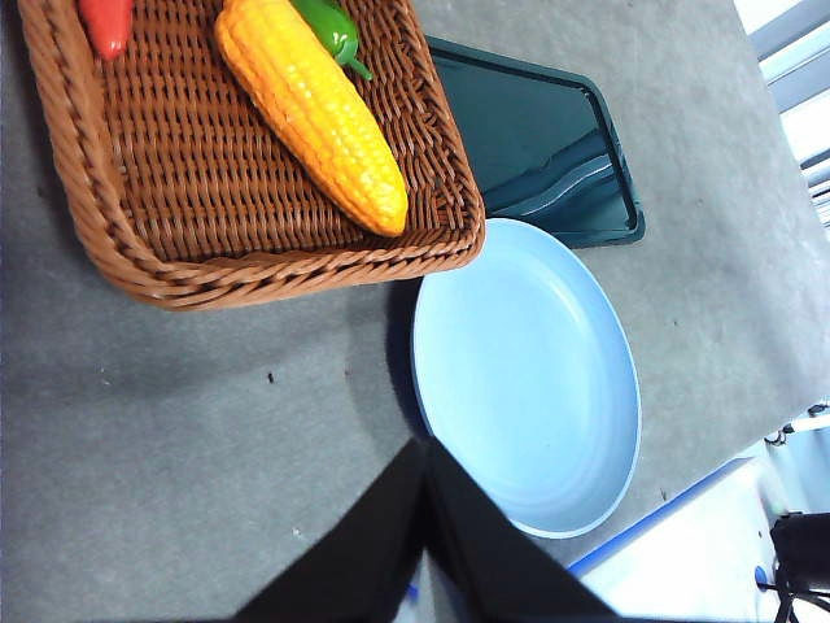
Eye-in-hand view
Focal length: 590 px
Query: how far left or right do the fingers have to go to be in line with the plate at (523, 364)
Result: Just about 6.6 centimetres right.
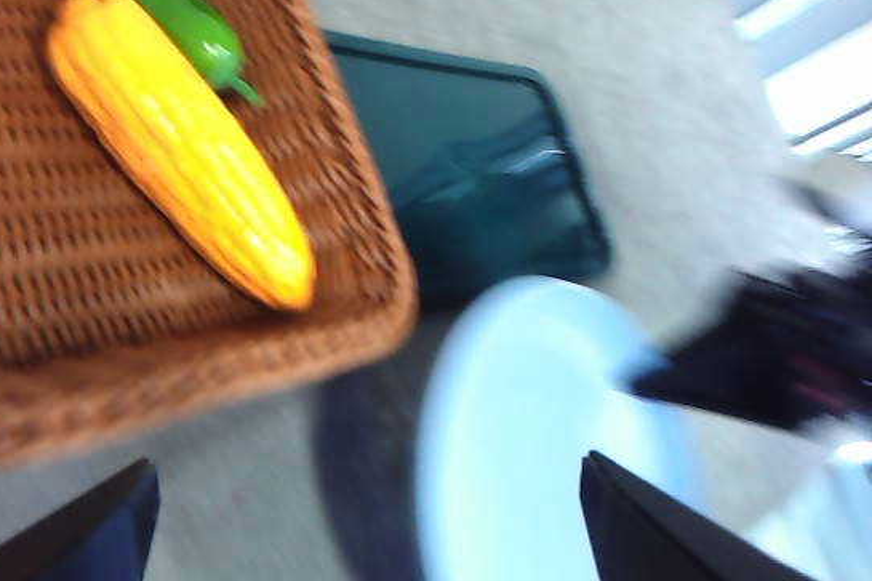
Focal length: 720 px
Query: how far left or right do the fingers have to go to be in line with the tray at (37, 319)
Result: Just about 12.1 centimetres left.
